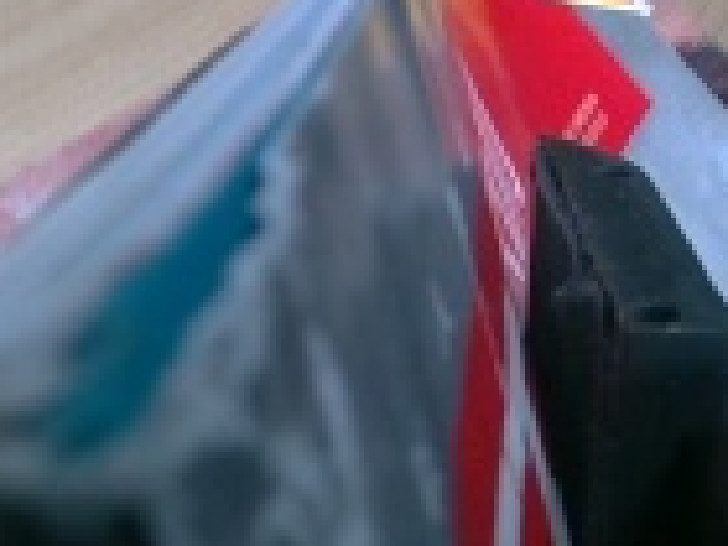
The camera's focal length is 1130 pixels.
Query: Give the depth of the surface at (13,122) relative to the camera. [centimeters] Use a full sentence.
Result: The surface at (13,122) is at a depth of 22.2 cm.
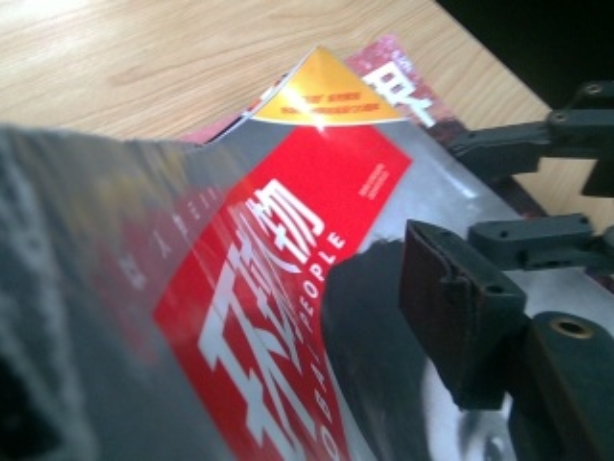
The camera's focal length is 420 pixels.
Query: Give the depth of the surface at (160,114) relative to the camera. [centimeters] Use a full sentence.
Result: The surface at (160,114) is at a depth of 19.2 cm.
